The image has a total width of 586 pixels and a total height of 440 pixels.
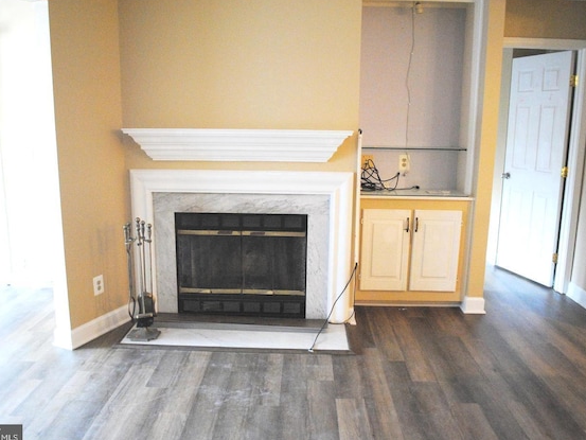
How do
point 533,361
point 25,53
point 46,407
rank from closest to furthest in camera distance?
point 46,407, point 533,361, point 25,53

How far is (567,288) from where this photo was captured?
4.27 meters

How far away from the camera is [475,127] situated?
3.75 metres

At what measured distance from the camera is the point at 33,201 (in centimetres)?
409

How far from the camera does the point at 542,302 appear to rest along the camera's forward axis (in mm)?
4107

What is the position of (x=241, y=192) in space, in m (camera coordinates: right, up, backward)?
(-0.36, 0.19, -3.46)

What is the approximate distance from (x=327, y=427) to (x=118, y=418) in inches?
39.8

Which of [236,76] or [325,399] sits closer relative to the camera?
[325,399]

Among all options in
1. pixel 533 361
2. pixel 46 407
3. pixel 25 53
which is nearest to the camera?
pixel 46 407

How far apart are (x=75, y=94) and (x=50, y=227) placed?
813 millimetres

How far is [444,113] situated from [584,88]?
3.59ft

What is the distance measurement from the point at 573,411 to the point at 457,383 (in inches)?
22.4

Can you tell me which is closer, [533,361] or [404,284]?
[533,361]

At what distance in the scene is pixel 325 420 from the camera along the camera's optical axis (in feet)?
8.02

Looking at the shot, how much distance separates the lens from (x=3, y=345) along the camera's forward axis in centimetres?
317

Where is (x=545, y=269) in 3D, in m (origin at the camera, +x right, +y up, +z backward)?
(2.20, -0.44, -4.44)

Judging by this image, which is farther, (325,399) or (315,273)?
(315,273)

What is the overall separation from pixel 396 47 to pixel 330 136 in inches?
51.2

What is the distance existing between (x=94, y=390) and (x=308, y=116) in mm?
2098

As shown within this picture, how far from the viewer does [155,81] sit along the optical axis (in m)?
3.38

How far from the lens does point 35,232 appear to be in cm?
413

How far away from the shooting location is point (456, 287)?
391 centimetres

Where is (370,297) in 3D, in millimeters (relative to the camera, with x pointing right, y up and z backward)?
(605, -605, -3963)
